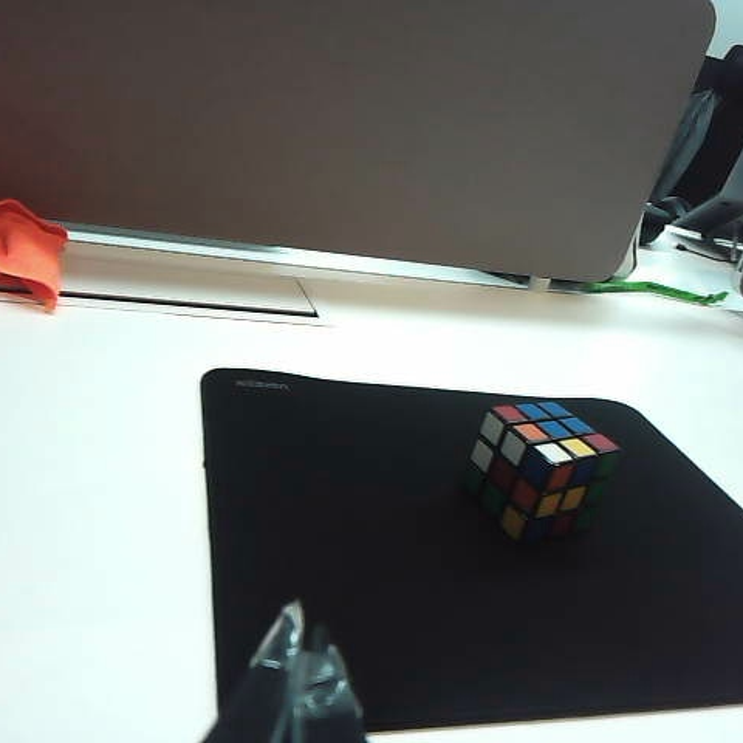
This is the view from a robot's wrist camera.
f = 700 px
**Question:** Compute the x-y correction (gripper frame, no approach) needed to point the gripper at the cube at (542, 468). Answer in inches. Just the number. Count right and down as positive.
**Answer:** [4.0, 5.9]

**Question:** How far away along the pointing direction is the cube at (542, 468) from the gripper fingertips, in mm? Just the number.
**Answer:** 243

